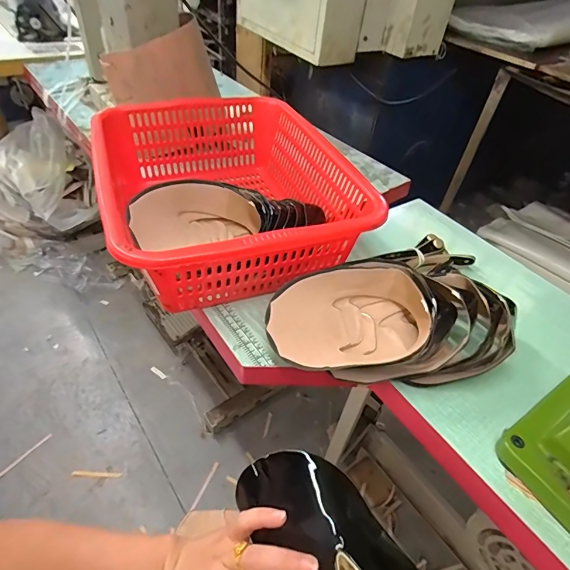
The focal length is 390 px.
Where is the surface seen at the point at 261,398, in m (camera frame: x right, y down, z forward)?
(-0.069, 0.338, 1.173)

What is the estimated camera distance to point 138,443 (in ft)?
3.545

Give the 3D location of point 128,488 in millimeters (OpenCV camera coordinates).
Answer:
(-407, 530, 1020)

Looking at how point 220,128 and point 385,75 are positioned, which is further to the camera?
point 385,75

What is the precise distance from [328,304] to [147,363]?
0.948m

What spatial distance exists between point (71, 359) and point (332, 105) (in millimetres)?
1249

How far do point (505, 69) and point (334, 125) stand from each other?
24.07 inches

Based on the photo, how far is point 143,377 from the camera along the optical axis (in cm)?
124.2

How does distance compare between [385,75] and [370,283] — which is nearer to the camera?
[370,283]

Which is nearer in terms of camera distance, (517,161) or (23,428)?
(23,428)

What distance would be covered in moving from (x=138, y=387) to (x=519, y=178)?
78.96 inches

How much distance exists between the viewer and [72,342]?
127.5cm

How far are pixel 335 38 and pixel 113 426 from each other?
1244 mm

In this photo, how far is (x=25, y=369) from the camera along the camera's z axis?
119.0cm

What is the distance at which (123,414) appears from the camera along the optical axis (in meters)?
1.140

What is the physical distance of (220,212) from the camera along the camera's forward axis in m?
0.586

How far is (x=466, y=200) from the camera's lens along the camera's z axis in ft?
6.903

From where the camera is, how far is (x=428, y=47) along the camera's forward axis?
45.55 inches

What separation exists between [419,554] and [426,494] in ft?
0.642

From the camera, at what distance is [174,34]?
676mm

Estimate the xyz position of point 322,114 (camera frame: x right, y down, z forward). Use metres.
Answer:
(0.146, -0.659, 1.521)

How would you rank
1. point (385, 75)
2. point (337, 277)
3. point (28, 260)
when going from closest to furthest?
point (337, 277)
point (385, 75)
point (28, 260)

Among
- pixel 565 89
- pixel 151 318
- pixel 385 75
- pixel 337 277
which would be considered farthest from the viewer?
pixel 151 318
